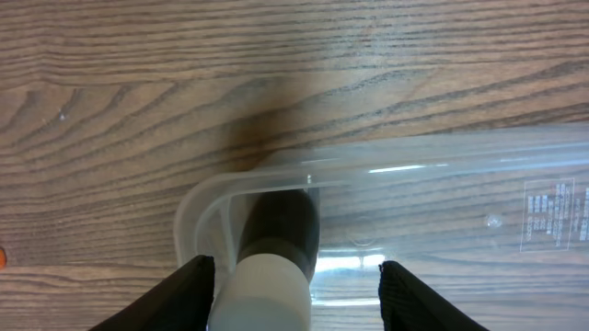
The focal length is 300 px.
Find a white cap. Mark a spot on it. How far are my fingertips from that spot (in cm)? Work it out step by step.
Where the fingertips would meet: pixel (293, 272), depth: about 9.5 cm
White cap: pixel (262, 302), depth: about 8.1 cm
Forward = object depth - fingertip depth = 8.1 - 9.5 = -1.4 cm
Right of the fingertips: about -0.8 cm
Down from the fingertips: about 0.3 cm
Straight-line distance = sqrt(forward^2 + right^2 + down^2) = sqrt((-1.4)^2 + (-0.8)^2 + 0.3^2) = 1.6 cm
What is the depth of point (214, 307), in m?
0.083
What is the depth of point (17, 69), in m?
0.183
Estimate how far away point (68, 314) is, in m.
0.219
